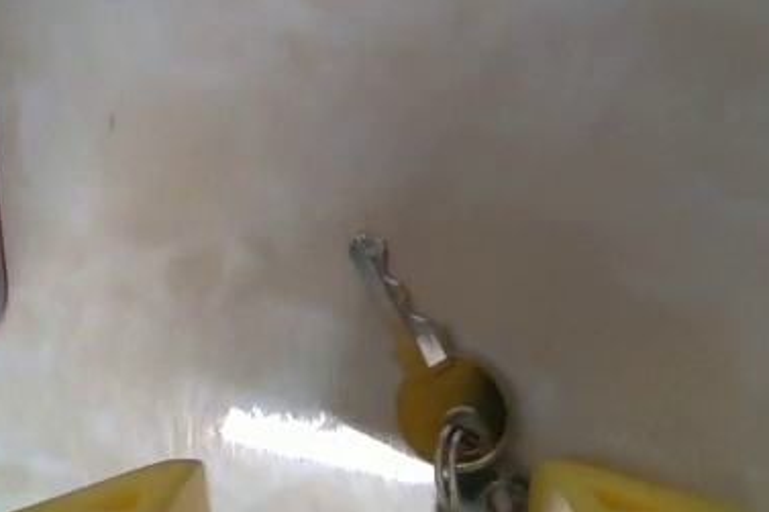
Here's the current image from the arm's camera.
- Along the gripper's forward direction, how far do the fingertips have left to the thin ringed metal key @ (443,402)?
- 0.8 centimetres more.
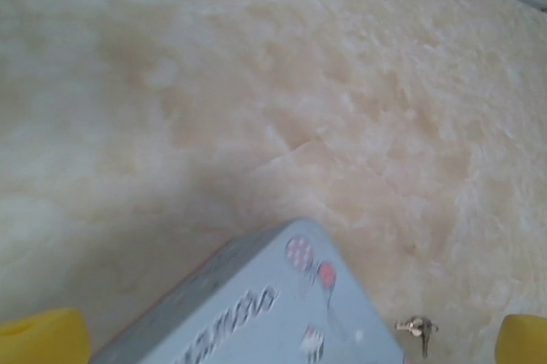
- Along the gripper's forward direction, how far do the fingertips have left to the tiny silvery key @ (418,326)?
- 18.6 centimetres more.
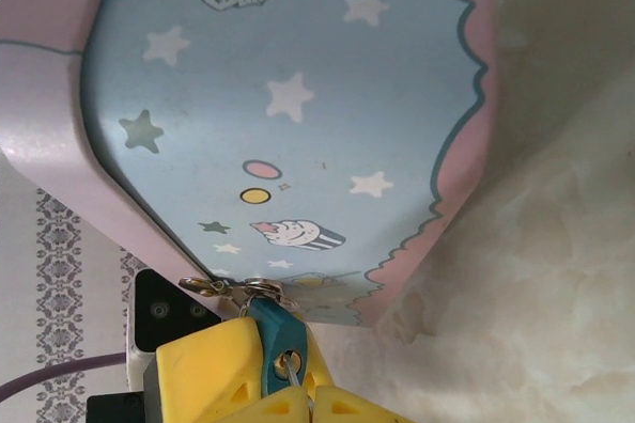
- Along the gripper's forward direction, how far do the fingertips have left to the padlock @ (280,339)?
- 2.2 centimetres more.
